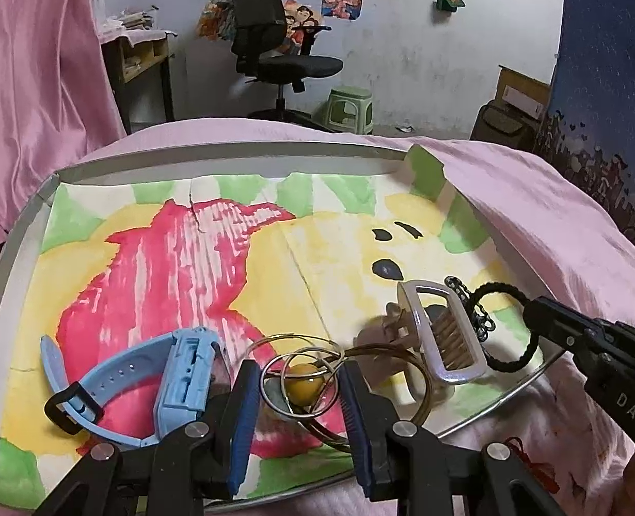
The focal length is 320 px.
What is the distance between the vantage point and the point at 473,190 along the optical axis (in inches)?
14.85

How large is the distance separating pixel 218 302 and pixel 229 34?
1.911 metres

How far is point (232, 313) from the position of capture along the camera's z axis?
0.163 metres

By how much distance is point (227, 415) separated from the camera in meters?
0.078

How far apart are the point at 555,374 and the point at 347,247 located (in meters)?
0.177

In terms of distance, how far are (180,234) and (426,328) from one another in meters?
0.163

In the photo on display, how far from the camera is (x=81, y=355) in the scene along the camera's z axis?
12.3 cm

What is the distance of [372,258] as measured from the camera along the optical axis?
0.217m

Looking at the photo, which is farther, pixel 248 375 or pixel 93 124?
pixel 93 124

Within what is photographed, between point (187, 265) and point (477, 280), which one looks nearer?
point (187, 265)

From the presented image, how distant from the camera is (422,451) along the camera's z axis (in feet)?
0.210

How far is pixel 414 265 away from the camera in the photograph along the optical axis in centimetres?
22.3

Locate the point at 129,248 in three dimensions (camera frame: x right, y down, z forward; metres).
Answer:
(-0.123, -0.009, 0.183)

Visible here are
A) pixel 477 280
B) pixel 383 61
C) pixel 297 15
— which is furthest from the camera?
pixel 383 61

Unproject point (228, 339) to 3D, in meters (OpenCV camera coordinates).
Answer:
(-0.044, 0.040, 0.151)

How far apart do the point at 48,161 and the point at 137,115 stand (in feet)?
4.589

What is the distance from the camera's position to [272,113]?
1.671 m
